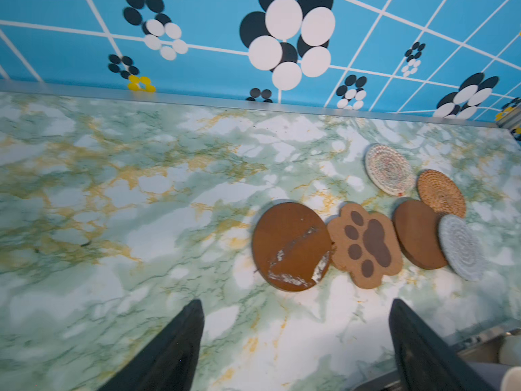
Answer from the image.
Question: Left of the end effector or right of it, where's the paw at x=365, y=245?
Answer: right

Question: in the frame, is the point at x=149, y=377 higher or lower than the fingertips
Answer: lower

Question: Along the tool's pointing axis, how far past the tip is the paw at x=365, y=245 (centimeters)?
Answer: roughly 20.3 centimeters

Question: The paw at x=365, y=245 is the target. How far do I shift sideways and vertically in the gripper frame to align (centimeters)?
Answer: 11.0 centimeters to the right / 14.5 centimeters down

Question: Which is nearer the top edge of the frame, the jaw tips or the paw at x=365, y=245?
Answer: the paw at x=365, y=245

